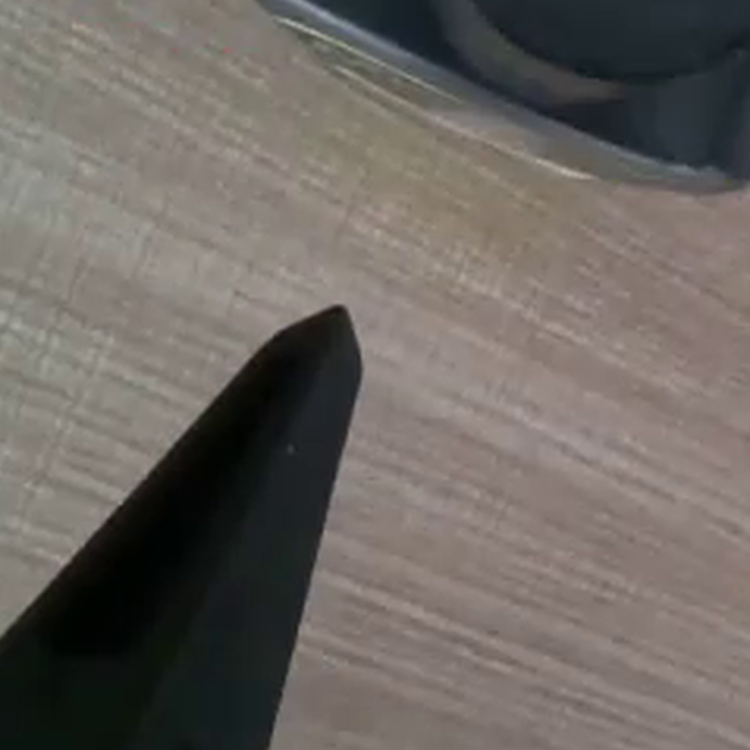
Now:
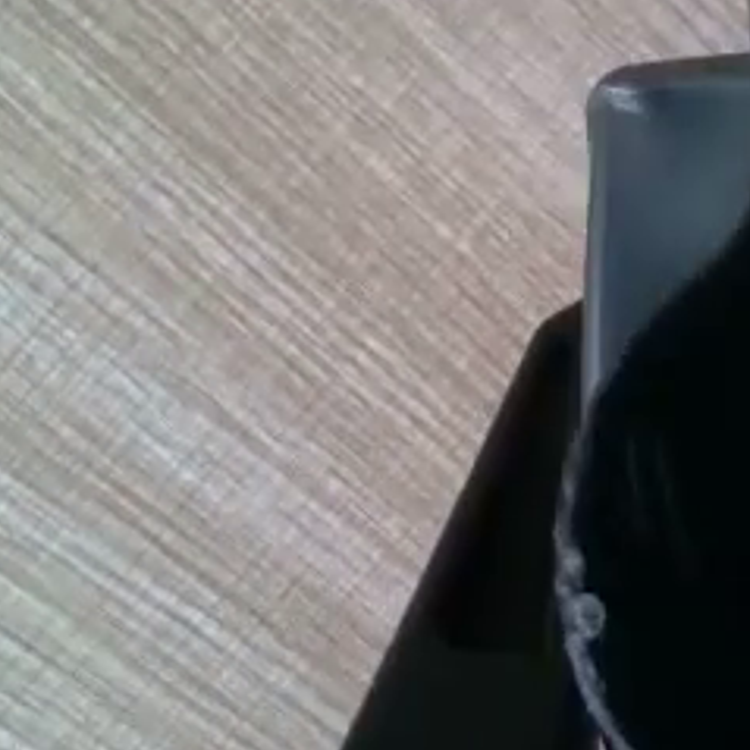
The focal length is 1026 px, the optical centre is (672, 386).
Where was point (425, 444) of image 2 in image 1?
[164, 112]
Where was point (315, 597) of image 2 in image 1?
[107, 275]
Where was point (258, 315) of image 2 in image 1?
out of view
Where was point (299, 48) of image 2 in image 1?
out of view
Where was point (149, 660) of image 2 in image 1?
out of view
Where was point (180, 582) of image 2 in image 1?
out of view
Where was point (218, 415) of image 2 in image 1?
out of view
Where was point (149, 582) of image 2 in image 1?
out of view
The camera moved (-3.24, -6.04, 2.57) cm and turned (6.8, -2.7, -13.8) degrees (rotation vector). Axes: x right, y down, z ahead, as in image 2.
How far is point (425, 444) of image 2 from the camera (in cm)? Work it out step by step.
Same point in image 1: (164, 112)
Lens distortion: small
Without the rotation = (164, 112) rotated by (-6.8, 2.7, 13.8) degrees = (298, 141)
Parallax in y = 141 - 444 = -303 px
Pixels from centre = 141 - 386 = -245 px
Depth = (focal length * move down - pixels from centre * move ahead) / parallax = (1026 * (-6.04) - (-245) * 2.57) / (-303) = (-6197.04 - (-629.65)) / (-303) = -5567.39 / (-303) = 18.4 cm
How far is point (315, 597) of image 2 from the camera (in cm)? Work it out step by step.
Same point in image 1: (107, 275)
Lens distortion: small
Without the rotation = (107, 275) rotated by (-6.8, 2.7, 13.8) degrees = (201, 276)
Parallax in y = 276 - 597 = -321 px
Pixels from centre = 276 - 386 = -110 px
Depth = (focal length * move down - pixels from centre * move ahead) / parallax = (1026 * (-6.04) - (-110) * 2.57) / (-321) = (-6197.04 - (-282.7)) / (-321) = -5914.34 / (-321) = 18.4 cm
